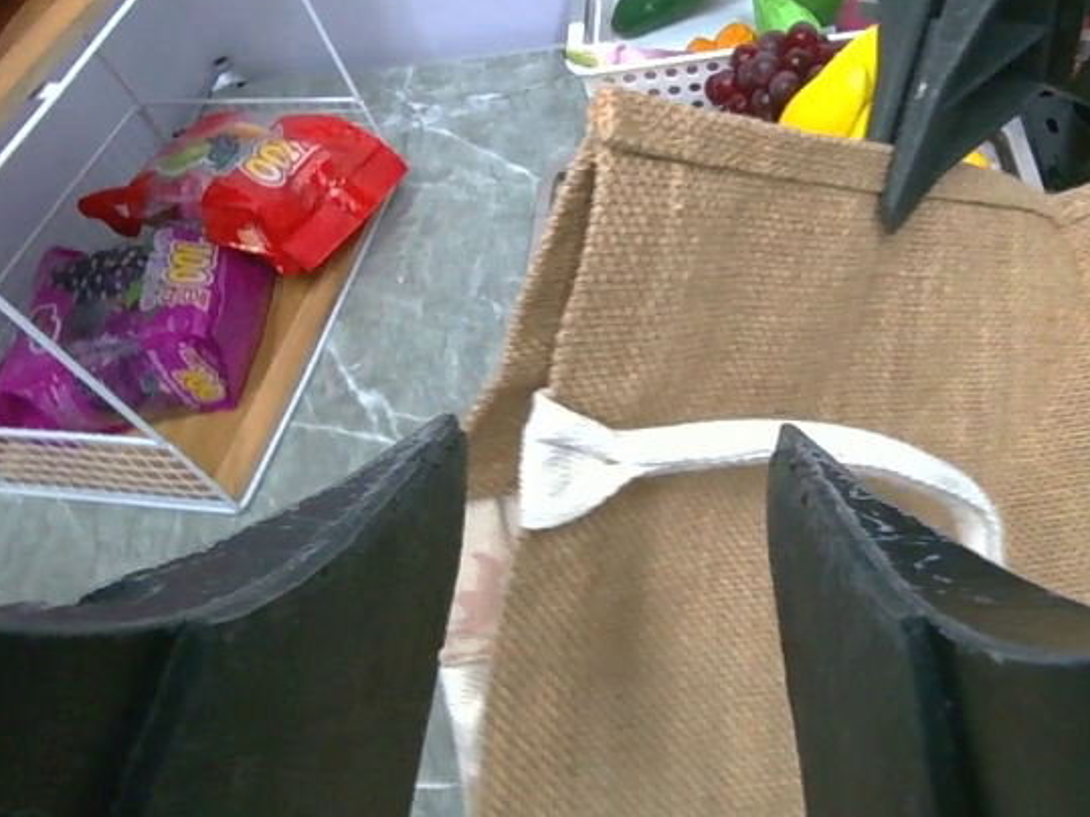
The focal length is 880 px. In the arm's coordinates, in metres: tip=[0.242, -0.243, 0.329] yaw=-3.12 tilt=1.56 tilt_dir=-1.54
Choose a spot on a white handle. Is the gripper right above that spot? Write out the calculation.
White handle: at (581, 458)
Going straight down, the gripper lands at: (777, 807)
Gap right in the image ~ -0.022 m
Gap up in the image ~ 0.028 m
Image right, in the arm's axes = (cos(yaw), sin(yaw)) = (cos(-3.12), sin(-3.12)) = (-1.000, -0.022)
Image up, in the arm's axes = (-sin(yaw), cos(yaw)) = (0.022, -1.000)
Move = gap right * image right + gap up * image up = -0.022 * (-1.000, -0.022) + 0.028 * (0.022, -1.000) = (0.023, -0.028) m
Target = tip + move = (0.242, -0.243) + (0.023, -0.028) = (0.265, -0.271) m
Distance to move = sqrt(0.023**2 + (-0.028)**2) = 0.036 m
Lined up (within 0.02 m)? 0.036 >= 0.02, so no
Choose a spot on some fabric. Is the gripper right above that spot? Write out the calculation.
Fabric: at (973, 336)
Going straight down, the gripper lands at: (777, 807)
Gap right in the image ~ 0.090 m
Gap up in the image ~ 0.105 m
Image right, in the arm's axes = (cos(yaw), sin(yaw)) = (cos(-3.12), sin(-3.12)) = (-1.000, -0.022)
Image up, in the arm's axes = (-sin(yaw), cos(yaw)) = (0.022, -1.000)
Move = gap right * image right + gap up * image up = 0.090 * (-1.000, -0.022) + 0.105 * (0.022, -1.000) = (-0.088, -0.107) m
Target = tip + move = (0.242, -0.243) + (-0.088, -0.107) = (0.154, -0.350) m
Distance to move = sqrt((-0.088)**2 + (-0.107)**2) = 0.139 m
Lined up (within 0.02 m)? 0.139 >= 0.02, so no
